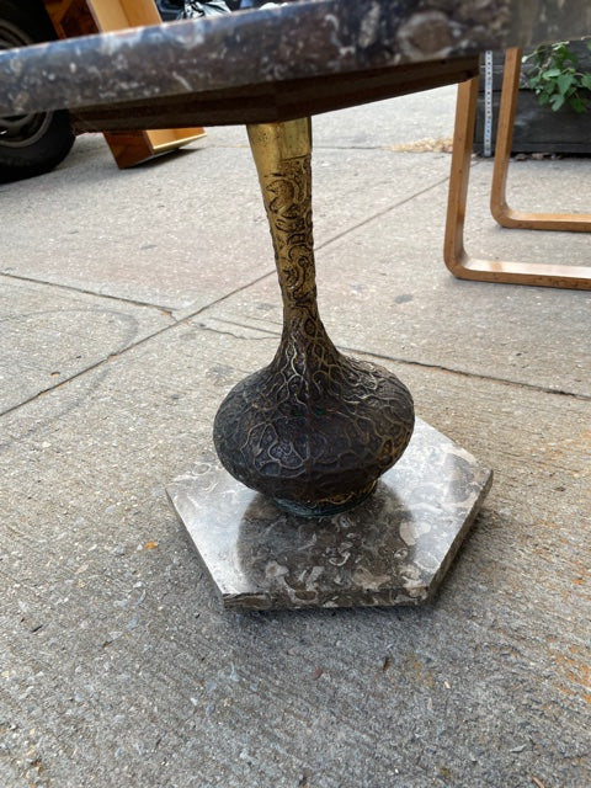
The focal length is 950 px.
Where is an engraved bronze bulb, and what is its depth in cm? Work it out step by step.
Pixel: (307, 378)
Edge pixels: (281, 123), (321, 511)
Size in the image = √((321 − 281)² + (511 − 123)²) = 390 px
True size ≈ 32.3 cm
Depth = focal length × true size / size in the image = 950 × 32.3 / 390 = 78.7 cm
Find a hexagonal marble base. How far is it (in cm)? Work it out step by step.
Pixel: (342, 541)
Edge pixels: (197, 550), (475, 514)
Size in the image = √((475 − 197)² + (550 − 514)²) = 280 px
True size ≈ 24.3 cm
Depth = focal length × true size / size in the image = 950 × 24.3 / 280 = 82.4 cm
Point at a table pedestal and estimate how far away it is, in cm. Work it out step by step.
Pixel: (320, 451)
Edge pixels: (272, 126), (346, 602)
Size in the image = √((346 − 272)² + (602 − 126)²) = 482 px
True size ≈ 40.6 cm
Depth = focal length × true size / size in the image = 950 × 40.6 / 482 = 80.0 cm
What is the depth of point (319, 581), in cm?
77.8
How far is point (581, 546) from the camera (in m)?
0.814
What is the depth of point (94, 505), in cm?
93.9
